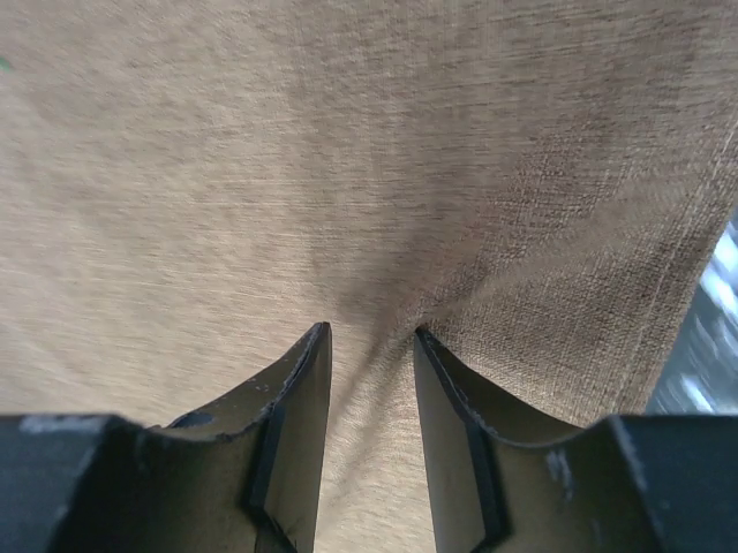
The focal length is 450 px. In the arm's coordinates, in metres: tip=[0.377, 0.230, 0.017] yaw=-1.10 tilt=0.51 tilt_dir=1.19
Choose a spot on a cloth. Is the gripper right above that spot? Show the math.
Cloth: pixel (232, 173)
Spot straight below the gripper: (377, 325)
Error right in the image ≈ -0.050 m
Error up in the image ≈ 0.049 m
Image right, in the arm's axes = (cos(yaw), sin(yaw)) = (cos(-1.10), sin(-1.10)) = (0.454, -0.891)
Image up, in the arm's axes = (-sin(yaw), cos(yaw)) = (0.891, 0.454)
Move = error right * image right + error up * image up = -0.050 * (0.454, -0.891) + 0.049 * (0.891, 0.454) = (0.021, 0.067) m
New position = tip + move = (0.377, 0.230) + (0.021, 0.067) = (0.398, 0.297) m
Distance to move = sqrt(0.021^2 + 0.067^2) = 0.070 m
Lined up (within 0.02 m)? 0.070 >= 0.02, so no
